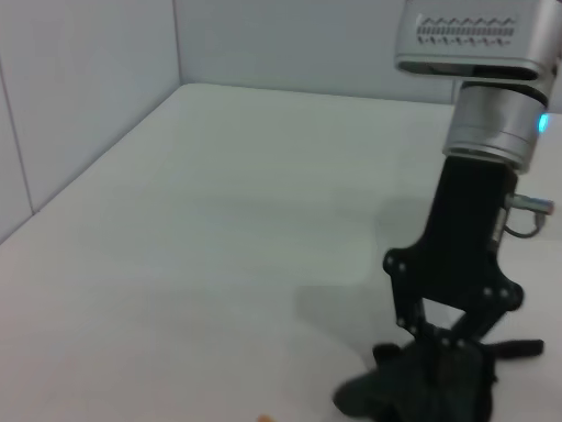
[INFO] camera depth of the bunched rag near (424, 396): 0.42 metres
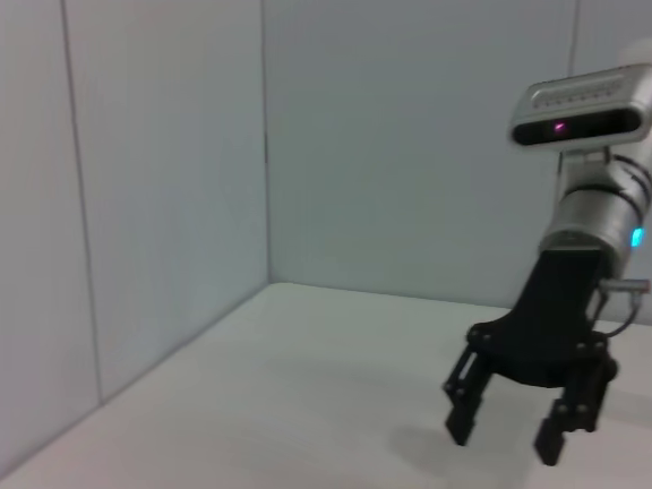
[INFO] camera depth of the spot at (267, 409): 0.68 metres
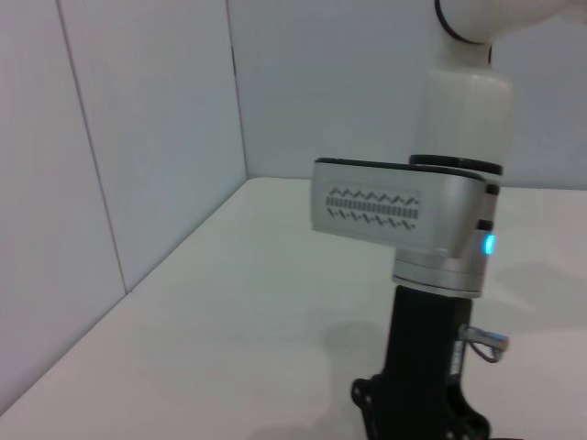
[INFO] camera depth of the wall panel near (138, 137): 0.67 metres
